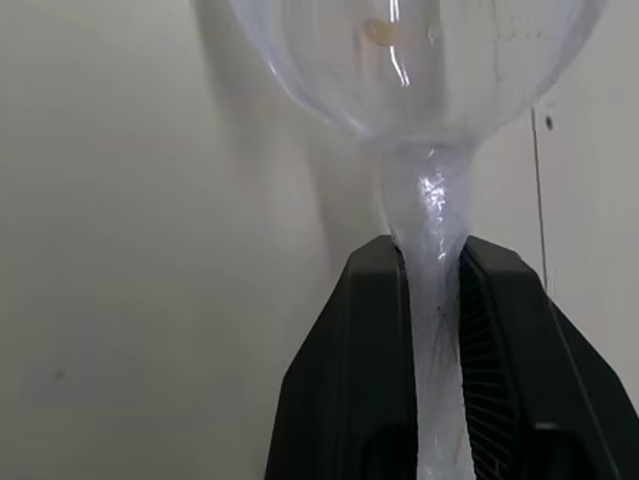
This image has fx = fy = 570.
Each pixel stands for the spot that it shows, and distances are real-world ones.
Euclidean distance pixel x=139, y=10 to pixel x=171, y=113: 2.1 cm
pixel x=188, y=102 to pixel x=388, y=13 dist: 4.6 cm
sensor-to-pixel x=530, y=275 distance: 7.5 cm
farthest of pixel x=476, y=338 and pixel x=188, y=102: pixel x=188, y=102
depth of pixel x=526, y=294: 7.2 cm
